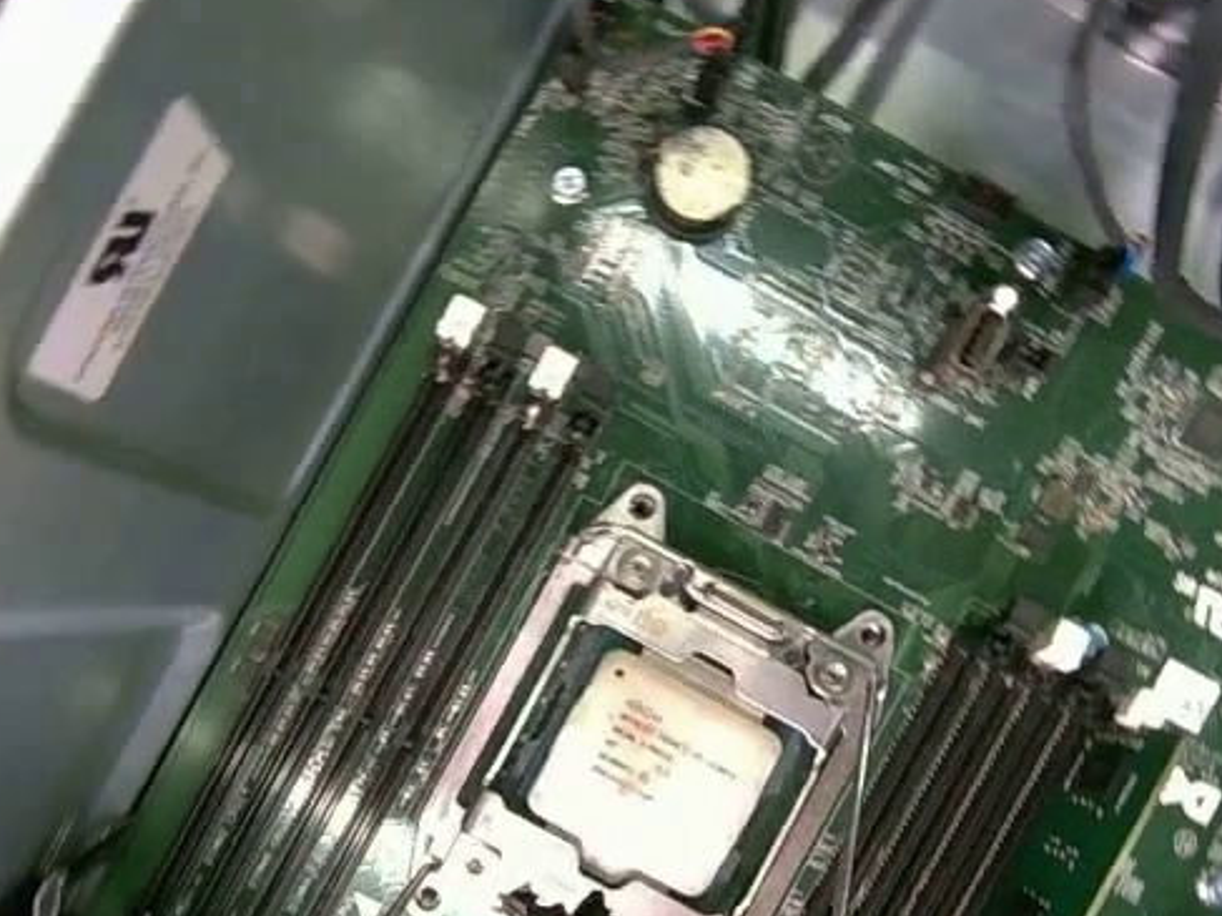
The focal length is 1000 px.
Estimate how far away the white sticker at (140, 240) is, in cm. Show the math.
Real span ≈ 3.0 cm
Opposite edges: (60, 387), (204, 126)
Span in the image = √((204 − 60)² + (387 − 126)²) = 298 px
Distance from the camera = focal length × real span ÷ span in the image = 1000 × 3.0 ÷ 298 = 10.1 cm
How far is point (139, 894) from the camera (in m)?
0.207
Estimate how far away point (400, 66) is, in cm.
14.2
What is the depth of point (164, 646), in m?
0.190
